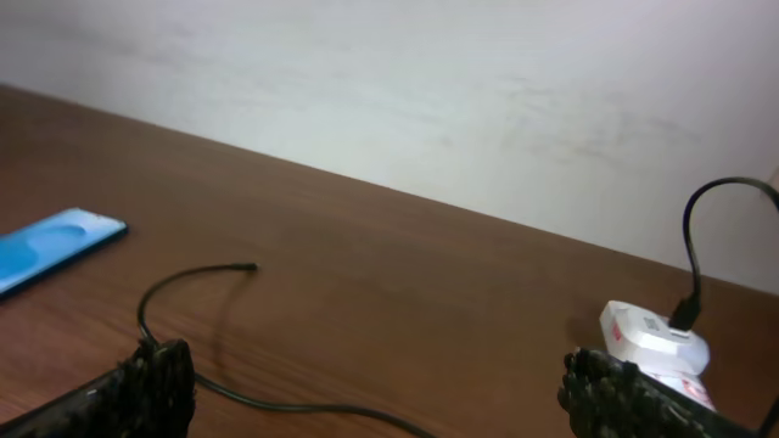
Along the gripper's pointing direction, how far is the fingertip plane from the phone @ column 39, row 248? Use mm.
244mm
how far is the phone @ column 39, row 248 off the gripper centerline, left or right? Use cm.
32.4cm to the left
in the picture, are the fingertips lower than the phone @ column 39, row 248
yes
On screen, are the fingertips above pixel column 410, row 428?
yes
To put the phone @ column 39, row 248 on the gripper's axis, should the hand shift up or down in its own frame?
down
